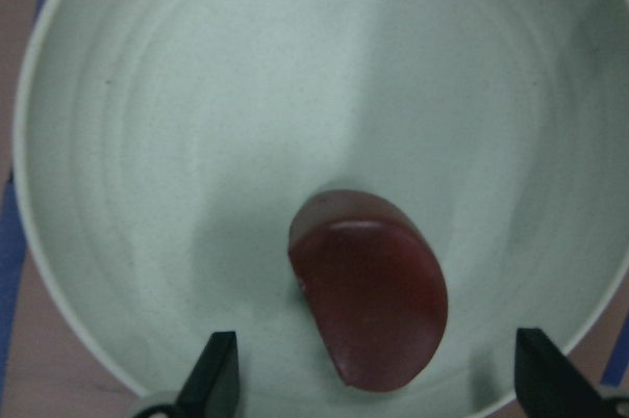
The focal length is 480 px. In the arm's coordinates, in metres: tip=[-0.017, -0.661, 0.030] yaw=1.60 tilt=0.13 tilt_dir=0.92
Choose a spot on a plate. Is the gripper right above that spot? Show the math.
Plate: pixel (223, 71)
Spot straight below the gripper: (373, 343)
Offset right in the picture ≈ -0.047 m
Offset up in the picture ≈ 0.090 m
Picture right, in the arm's axes = (cos(yaw), sin(yaw)) = (cos(1.60), sin(1.60)) = (-0.029, 1.000)
Picture up, in the arm's axes = (-sin(yaw), cos(yaw)) = (-1.000, -0.029)
Move = offset right * picture right + offset up * picture up = -0.047 * (-0.029, 1.000) + 0.090 * (-1.000, -0.029) = (-0.089, -0.050) m
Target = tip + move = (-0.017, -0.661) + (-0.089, -0.050) = (-0.106, -0.711) m
Distance to move = sqrt((-0.089)^2 + (-0.050)^2) = 0.102 m
Lined up (within 0.02 m)? 0.102 >= 0.02, so no
